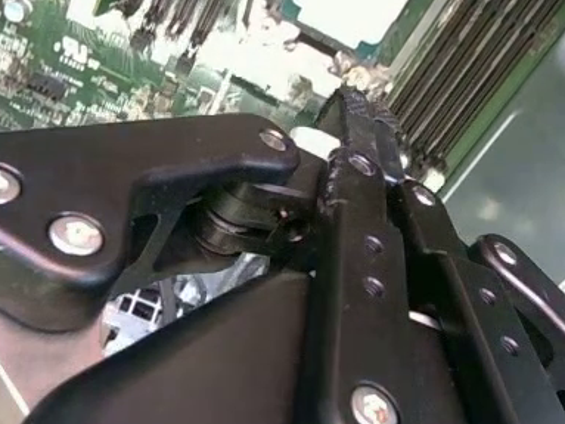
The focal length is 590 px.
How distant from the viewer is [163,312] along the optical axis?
263 mm

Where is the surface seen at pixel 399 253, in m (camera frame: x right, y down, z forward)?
(0.019, 0.007, 0.096)

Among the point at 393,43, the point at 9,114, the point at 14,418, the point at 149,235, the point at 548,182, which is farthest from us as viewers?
the point at 9,114

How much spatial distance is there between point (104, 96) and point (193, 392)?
23.1 centimetres

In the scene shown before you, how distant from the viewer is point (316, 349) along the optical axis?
7.1cm

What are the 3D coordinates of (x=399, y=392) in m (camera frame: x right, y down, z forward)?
(0.013, 0.020, 0.068)

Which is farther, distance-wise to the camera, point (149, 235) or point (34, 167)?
point (149, 235)

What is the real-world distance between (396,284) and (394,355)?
0.016m

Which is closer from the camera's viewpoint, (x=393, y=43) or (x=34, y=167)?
(x=34, y=167)

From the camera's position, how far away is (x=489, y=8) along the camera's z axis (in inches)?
9.29

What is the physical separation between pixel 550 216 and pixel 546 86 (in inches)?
2.64

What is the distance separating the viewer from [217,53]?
0.256m

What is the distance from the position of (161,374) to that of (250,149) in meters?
0.052

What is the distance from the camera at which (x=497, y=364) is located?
0.260 ft

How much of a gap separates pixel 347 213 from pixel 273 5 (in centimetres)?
16.5

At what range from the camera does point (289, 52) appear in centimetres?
24.8

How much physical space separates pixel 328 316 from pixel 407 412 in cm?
1.5

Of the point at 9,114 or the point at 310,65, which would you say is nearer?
the point at 310,65

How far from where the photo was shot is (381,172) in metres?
0.126

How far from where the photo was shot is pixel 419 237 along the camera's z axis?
0.369ft

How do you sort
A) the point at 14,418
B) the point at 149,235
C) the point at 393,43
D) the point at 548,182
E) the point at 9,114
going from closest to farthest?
the point at 14,418
the point at 149,235
the point at 548,182
the point at 393,43
the point at 9,114

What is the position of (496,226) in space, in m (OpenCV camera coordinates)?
(0.088, 0.006, 0.238)

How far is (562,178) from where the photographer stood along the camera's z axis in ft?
0.694
